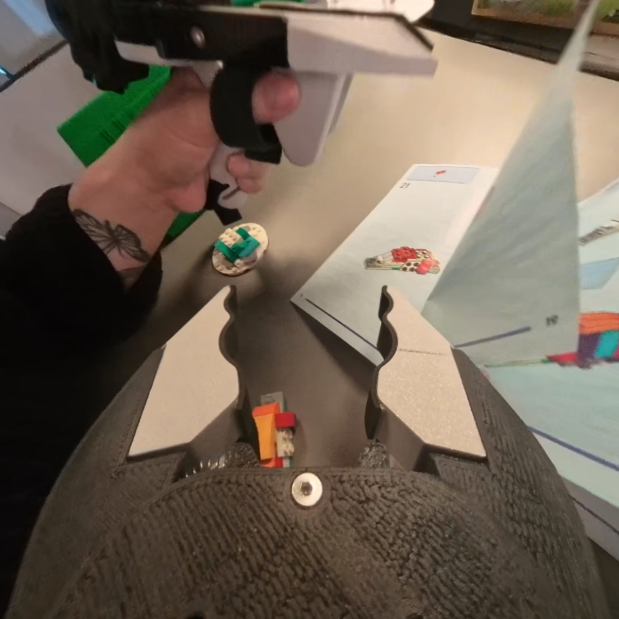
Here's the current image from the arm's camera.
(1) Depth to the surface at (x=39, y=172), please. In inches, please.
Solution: Approx. 85 inches.
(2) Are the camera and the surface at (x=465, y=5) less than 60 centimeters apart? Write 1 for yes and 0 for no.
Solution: 1
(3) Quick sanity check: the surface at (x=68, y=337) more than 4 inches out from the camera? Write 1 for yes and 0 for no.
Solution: 1
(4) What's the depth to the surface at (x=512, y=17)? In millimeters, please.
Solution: Approx. 286 millimeters.
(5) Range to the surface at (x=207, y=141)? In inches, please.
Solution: Approx. 6 inches.
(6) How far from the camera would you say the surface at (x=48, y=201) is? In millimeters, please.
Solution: Approx. 174 millimeters.
